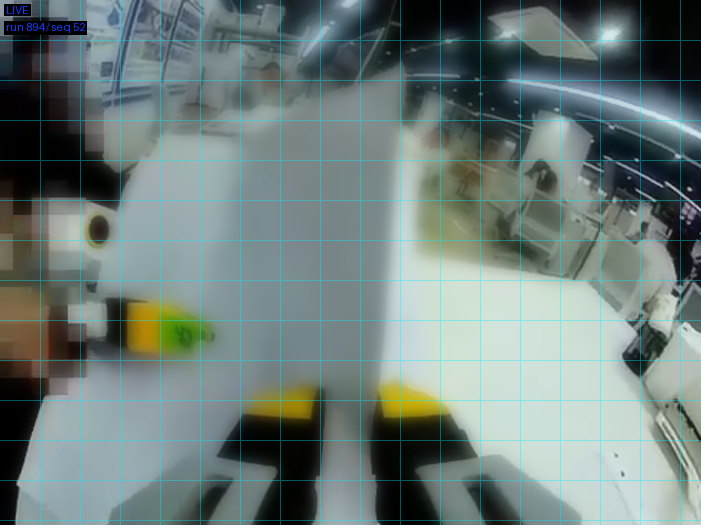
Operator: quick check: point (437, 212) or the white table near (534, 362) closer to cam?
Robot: the white table near (534, 362)
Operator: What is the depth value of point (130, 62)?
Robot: approx. 1.55 meters
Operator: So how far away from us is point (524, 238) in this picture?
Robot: approx. 2.47 meters
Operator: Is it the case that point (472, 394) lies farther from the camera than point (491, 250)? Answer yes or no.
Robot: no
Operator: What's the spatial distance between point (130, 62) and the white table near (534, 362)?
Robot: approx. 2.93 meters
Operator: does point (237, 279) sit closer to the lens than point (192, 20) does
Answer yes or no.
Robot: yes
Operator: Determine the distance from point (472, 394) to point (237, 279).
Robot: approx. 0.28 meters
